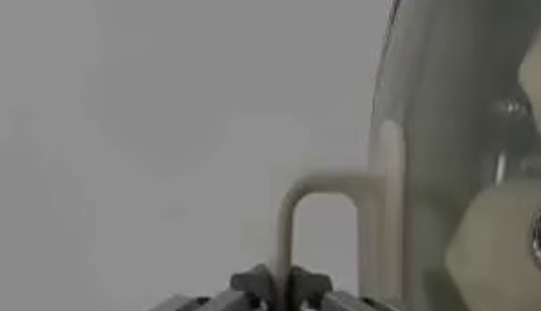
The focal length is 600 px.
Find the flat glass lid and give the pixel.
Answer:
(485, 38)

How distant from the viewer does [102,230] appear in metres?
0.483

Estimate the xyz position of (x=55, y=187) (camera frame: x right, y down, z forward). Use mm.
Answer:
(-177, 26, 481)

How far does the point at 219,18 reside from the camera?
1.648 ft

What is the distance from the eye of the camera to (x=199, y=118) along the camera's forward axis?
1.628ft

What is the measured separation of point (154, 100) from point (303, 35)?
0.139m

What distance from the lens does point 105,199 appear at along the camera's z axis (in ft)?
1.588

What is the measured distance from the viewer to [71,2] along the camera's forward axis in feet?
1.600

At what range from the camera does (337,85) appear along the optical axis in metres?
0.515

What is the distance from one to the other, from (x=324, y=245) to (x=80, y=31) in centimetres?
27.4

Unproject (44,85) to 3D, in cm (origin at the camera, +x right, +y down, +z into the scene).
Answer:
(-18.8, -5.8, 48.3)

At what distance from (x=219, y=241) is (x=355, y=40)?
208 mm

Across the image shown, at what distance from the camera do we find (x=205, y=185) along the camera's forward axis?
1.621 ft

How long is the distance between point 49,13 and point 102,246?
0.199m

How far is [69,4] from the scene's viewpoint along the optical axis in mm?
488
